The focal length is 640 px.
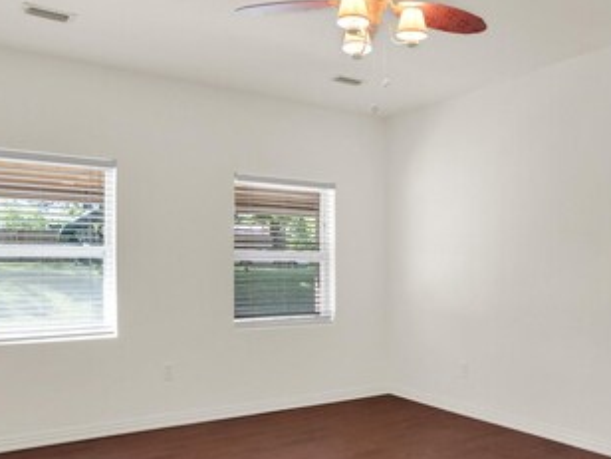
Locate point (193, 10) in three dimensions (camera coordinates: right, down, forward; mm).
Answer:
(-571, -1166, 3741)

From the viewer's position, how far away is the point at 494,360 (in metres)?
4.67

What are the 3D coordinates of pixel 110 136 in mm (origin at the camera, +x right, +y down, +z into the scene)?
(-1318, -629, 4851)

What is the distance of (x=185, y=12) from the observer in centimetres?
378

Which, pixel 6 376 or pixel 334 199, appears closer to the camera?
pixel 6 376

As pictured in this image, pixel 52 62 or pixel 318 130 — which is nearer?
pixel 52 62

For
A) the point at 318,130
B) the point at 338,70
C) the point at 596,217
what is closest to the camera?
the point at 596,217

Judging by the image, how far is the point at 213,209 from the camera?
5.18m

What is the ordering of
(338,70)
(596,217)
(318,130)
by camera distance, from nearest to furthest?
(596,217)
(338,70)
(318,130)

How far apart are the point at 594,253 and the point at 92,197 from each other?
348 centimetres

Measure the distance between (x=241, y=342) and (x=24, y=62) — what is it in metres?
2.41

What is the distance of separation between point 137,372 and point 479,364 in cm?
256

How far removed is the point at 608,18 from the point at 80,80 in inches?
136

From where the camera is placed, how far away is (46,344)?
4555 mm

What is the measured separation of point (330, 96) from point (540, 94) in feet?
5.70

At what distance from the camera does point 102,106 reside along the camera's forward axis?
4838 mm

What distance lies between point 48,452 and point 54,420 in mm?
254

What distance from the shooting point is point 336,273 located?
18.7ft

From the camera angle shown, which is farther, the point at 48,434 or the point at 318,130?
the point at 318,130

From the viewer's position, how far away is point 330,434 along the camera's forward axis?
14.8 feet

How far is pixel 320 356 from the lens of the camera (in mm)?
5558

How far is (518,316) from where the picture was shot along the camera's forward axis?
4481mm

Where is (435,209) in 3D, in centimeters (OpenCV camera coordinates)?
(112, -17, 539)
